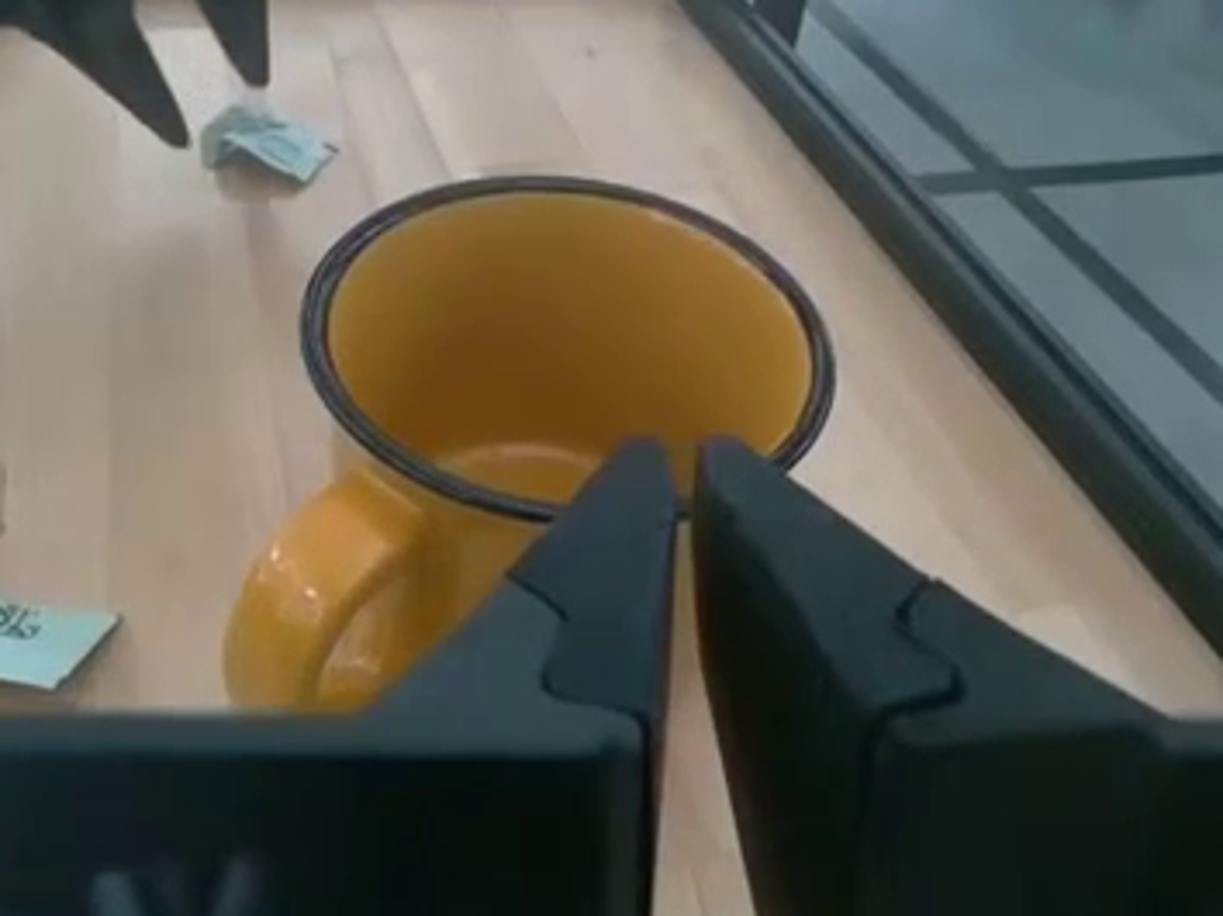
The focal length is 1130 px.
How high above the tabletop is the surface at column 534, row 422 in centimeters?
It's 3.2 cm up.
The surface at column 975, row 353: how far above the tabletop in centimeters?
It's 0.0 cm up.
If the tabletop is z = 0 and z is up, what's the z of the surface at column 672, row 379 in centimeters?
Its height is 5.9 cm.
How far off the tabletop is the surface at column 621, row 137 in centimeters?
Its height is 0.0 cm.
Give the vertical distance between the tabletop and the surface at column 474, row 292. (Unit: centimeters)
Its height is 7.3 cm.
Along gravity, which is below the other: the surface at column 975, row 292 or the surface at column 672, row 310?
The surface at column 975, row 292 is lower.
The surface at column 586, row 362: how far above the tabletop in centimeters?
Its height is 5.2 cm.
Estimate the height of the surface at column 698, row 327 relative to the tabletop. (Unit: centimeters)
It's 7.5 cm up.
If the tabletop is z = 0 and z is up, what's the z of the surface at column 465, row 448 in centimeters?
It's 2.8 cm up.
